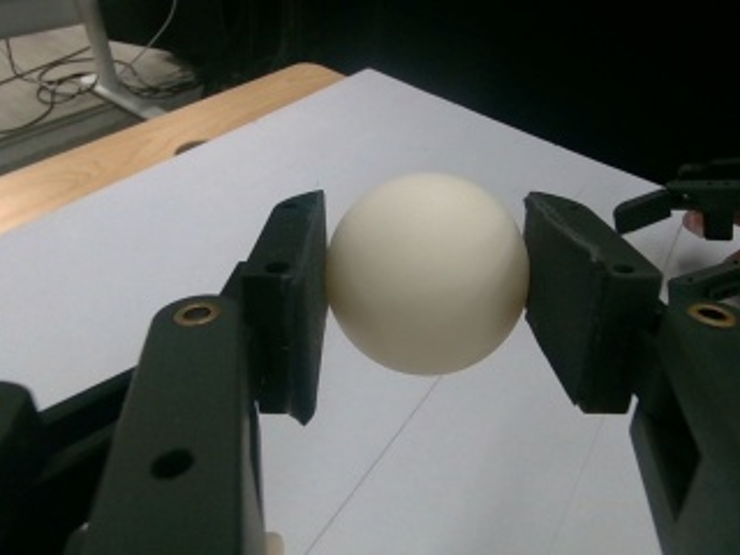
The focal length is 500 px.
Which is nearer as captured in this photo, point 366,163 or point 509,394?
point 509,394

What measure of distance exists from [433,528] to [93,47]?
2058 mm

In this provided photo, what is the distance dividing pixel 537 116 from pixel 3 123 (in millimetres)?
1735

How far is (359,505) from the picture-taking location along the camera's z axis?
242 mm

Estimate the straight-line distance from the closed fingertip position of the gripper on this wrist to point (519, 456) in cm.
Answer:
20.3

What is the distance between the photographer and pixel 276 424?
0.884 ft

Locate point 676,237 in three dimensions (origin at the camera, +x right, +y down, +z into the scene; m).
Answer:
(0.273, -0.036, 0.432)

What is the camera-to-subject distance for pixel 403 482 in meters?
0.253

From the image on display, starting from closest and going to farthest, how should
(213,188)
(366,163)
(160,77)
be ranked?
1. (213,188)
2. (366,163)
3. (160,77)

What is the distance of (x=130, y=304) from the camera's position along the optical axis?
1.050ft

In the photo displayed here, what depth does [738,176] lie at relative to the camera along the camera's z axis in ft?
1.122

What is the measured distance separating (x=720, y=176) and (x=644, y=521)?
250 millimetres

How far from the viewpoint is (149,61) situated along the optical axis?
7.192 feet

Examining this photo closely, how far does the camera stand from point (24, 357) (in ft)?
0.937

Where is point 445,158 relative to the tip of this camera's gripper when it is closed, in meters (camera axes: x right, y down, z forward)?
(0.065, -0.113, 0.385)

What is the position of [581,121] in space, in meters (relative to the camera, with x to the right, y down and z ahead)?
(0.461, -0.341, 1.070)

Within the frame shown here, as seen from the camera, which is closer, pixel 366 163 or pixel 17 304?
pixel 17 304

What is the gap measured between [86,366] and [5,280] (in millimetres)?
97

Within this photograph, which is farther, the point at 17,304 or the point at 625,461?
the point at 17,304

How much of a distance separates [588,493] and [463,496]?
0.222 feet

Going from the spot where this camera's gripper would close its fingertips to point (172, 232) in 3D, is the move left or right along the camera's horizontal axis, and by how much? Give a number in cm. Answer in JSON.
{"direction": "left", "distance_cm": 15.4}

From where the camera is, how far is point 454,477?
0.256 metres

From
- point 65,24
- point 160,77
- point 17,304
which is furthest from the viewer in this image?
point 160,77

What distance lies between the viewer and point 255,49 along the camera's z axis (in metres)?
1.753

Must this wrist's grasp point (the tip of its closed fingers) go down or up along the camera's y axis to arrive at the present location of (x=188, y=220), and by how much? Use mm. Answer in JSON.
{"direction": "up", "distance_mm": 38}

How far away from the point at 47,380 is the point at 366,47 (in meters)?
1.474

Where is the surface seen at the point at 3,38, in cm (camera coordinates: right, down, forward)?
(-111.2, -72.8, 156.5)
